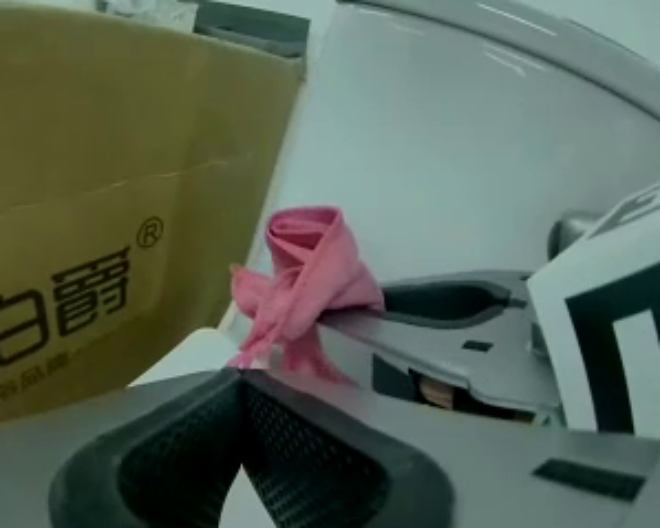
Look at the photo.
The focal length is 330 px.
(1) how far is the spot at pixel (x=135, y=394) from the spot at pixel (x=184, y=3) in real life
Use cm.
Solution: 40
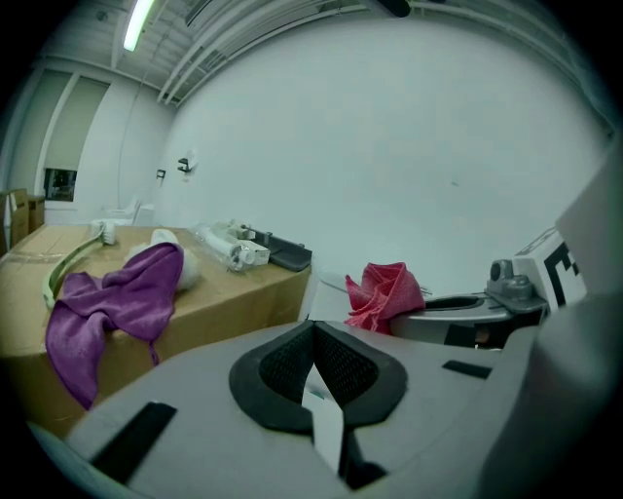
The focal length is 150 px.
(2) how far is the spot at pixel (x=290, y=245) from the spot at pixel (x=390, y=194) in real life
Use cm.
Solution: 39
